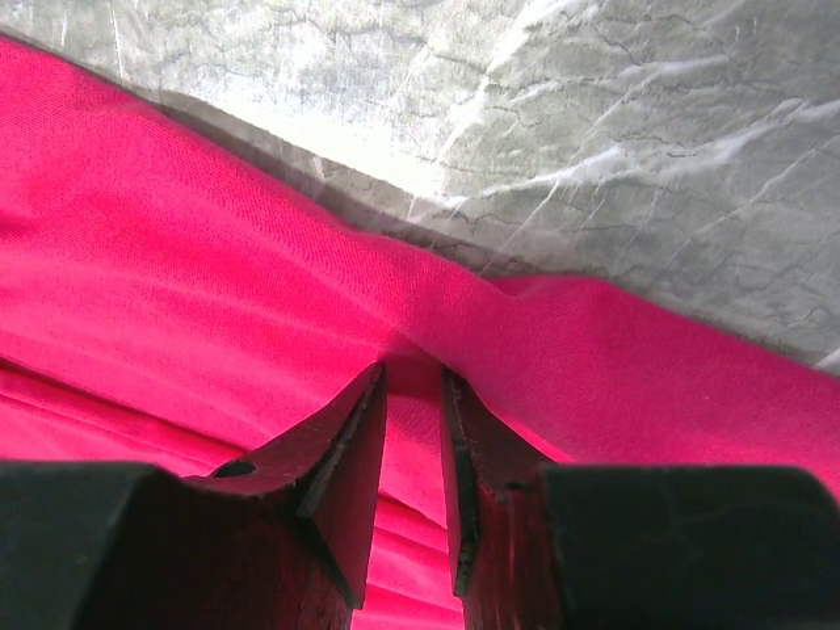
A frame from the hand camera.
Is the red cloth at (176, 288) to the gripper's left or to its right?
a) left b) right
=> a
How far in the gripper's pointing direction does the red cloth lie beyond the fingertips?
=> 13 millimeters.
